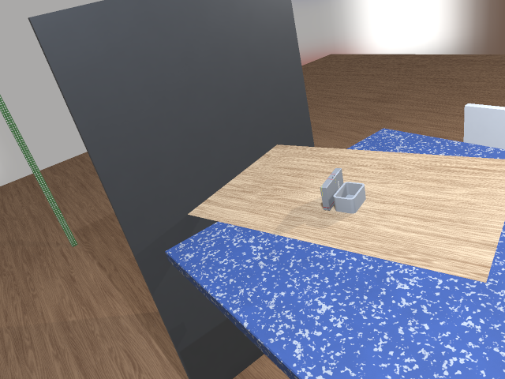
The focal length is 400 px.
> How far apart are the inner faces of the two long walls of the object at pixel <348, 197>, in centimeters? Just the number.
3.9
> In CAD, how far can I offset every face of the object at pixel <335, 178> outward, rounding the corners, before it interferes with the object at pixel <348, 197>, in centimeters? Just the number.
0.9
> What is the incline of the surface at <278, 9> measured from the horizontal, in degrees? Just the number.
90
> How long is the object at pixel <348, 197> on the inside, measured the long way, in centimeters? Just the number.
6.2
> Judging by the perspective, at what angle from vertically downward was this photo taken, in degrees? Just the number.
63
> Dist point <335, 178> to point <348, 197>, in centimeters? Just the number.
5.5
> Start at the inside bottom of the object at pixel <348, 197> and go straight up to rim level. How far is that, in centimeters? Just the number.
3.1
